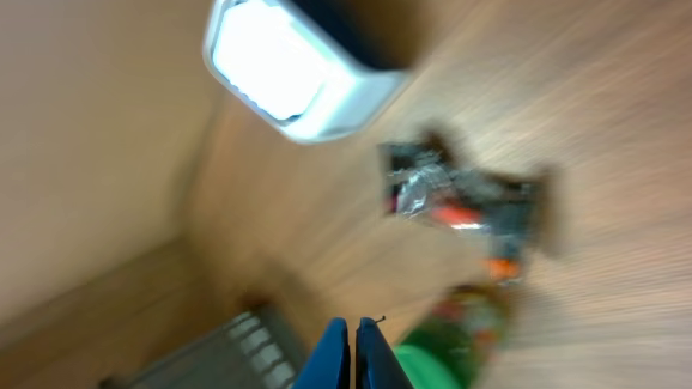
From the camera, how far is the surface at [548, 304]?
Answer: 28.7 centimetres.
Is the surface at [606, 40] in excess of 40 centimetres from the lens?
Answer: No.
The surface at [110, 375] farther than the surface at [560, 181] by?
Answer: 58.3 centimetres.
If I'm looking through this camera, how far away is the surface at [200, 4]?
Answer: 35.3 centimetres.
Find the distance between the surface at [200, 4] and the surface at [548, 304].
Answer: 38.8 centimetres.
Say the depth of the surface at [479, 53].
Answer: 24.7 centimetres.
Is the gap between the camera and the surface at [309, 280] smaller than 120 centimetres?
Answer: Yes.
